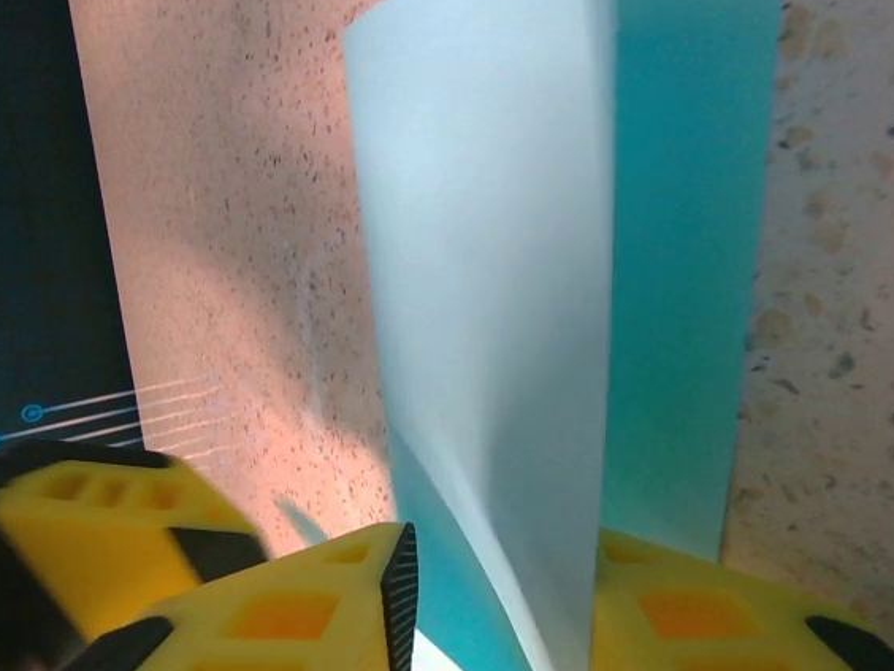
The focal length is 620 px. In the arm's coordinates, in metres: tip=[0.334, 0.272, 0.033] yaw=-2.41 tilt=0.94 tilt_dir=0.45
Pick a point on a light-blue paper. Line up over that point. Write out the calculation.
Light-blue paper: pixel (481, 69)
Spot straight below the gripper: (591, 503)
Gap right in the picture ≈ -0.030 m
Gap up in the picture ≈ 0.074 m
Picture right, in the arm's axes = (cos(yaw), sin(yaw)) = (cos(-2.41), sin(-2.41)) = (-0.744, -0.668)
Picture up, in the arm's axes = (-sin(yaw), cos(yaw)) = (0.668, -0.744)
Move = gap right × picture right + gap up × picture up = -0.030 × (-0.744, -0.668) + 0.074 × (0.668, -0.744) = (0.072, -0.035) m
Target = tip + move = (0.334, 0.272) + (0.072, -0.035) = (0.406, 0.237) m
Length of the move = √(0.072² + (-0.035)²) = 0.080 m
Lined up already (within 0.02 m)? 0.080 ≥ 0.02, so no
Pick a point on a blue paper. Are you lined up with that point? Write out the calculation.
Blue paper: pixel (699, 18)
Spot straight below the gripper: (591, 503)
Gap right in the picture ≈ 0.015 m
Gap up in the picture ≈ 0.074 m
Picture right, in the arm's axes = (cos(yaw), sin(yaw)) = (cos(-2.41), sin(-2.41)) = (-0.744, -0.668)
Picture up, in the arm's axes = (-sin(yaw), cos(yaw)) = (0.668, -0.744)
Move = gap right × picture right + gap up × picture up = 0.015 × (-0.744, -0.668) + 0.074 × (0.668, -0.744) = (0.038, -0.065) m
Target = tip + move = (0.334, 0.272) + (0.038, -0.065) = (0.372, 0.207) m
Length of the move = √(0.038² + (-0.065)²) = 0.075 m
Lined up (within 0.02 m)? 0.075 ≥ 0.02, so no
